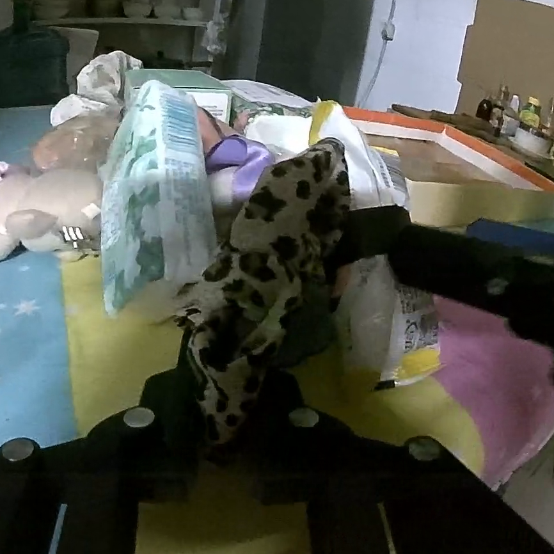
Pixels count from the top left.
How broad is the leopard-print soft cloth at column 281, row 238 in centimeters?
Answer: 2.4 centimetres
